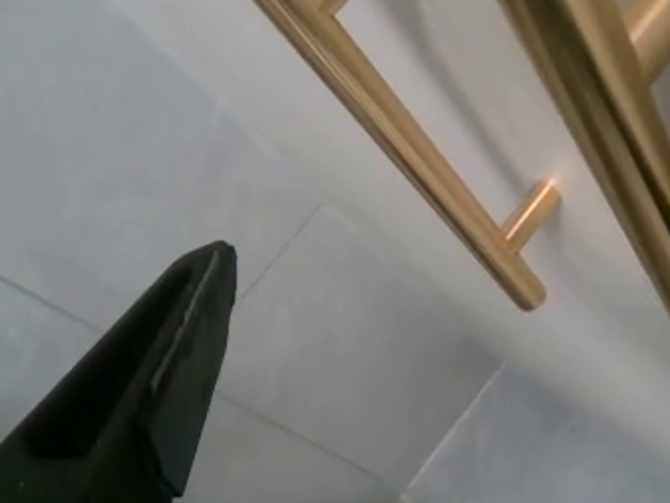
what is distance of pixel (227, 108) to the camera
~54.7 cm
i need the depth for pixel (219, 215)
~58.2 cm
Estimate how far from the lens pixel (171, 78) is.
~52.1 cm
